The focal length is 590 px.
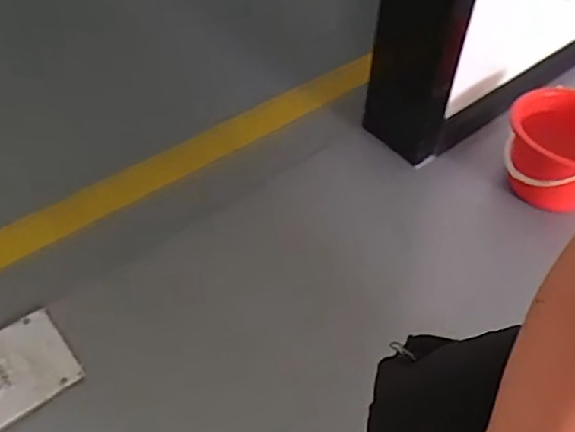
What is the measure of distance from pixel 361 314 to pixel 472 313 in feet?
0.586

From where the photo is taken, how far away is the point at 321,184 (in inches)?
39.80

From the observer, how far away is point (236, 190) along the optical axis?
37.42 inches

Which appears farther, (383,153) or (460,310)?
(383,153)

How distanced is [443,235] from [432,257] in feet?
0.131

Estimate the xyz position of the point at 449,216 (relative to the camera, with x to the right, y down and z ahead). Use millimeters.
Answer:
(257, 1, 927)

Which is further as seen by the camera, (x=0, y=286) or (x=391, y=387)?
(x=0, y=286)

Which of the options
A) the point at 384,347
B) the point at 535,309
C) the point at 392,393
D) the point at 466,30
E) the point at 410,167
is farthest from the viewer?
the point at 410,167

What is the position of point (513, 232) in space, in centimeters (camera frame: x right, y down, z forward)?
(36.4, 2.7, 93.5)

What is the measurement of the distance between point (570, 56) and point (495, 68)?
267 millimetres

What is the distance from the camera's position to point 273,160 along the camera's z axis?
3.275ft

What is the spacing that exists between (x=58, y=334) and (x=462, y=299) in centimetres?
59.7

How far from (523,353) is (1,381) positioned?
0.670 m

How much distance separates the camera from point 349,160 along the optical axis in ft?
3.436

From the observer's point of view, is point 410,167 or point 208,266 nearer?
point 208,266

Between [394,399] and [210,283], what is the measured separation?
1.719 feet

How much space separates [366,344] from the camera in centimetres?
90.9

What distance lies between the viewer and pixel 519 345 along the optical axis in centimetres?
34.0

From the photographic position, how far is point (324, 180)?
101.4cm

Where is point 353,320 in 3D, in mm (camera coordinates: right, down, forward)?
(102, 161, 912)

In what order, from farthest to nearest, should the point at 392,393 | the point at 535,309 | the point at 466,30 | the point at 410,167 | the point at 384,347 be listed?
the point at 410,167
the point at 384,347
the point at 466,30
the point at 392,393
the point at 535,309

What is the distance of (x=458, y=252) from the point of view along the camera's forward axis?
922 mm

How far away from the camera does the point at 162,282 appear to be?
0.902 metres
